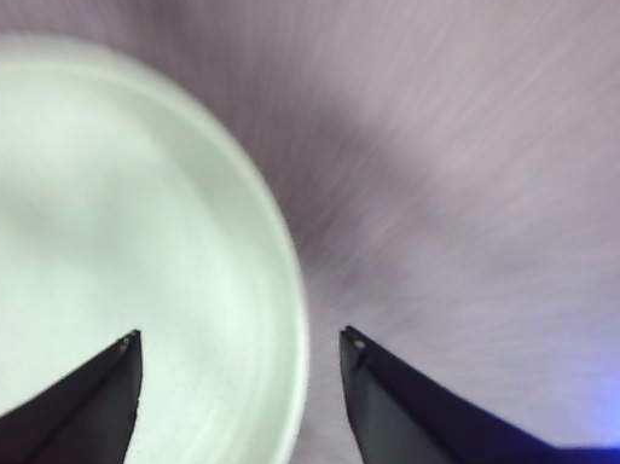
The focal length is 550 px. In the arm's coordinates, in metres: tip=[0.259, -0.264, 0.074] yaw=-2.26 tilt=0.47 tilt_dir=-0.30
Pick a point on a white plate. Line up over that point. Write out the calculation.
White plate: pixel (52, 204)
Spot straight below the gripper: (274, 325)
Error right in the image ≈ -0.091 m
Error up in the image ≈ 0.046 m
Image right, in the arm's axes = (cos(yaw), sin(yaw)) = (cos(-2.26), sin(-2.26)) = (-0.636, -0.772)
Image up, in the arm's axes = (-sin(yaw), cos(yaw)) = (0.772, -0.636)
Move = error right * image right + error up * image up = -0.091 * (-0.636, -0.772) + 0.046 * (0.772, -0.636) = (0.093, 0.041) m
Target = tip + move = (0.259, -0.264) + (0.093, 0.041) = (0.352, -0.223) m
Distance to move = sqrt(0.093^2 + 0.041^2) = 0.102 m
Lined up before moving (within 0.02 m)? 0.102 >= 0.02, so no
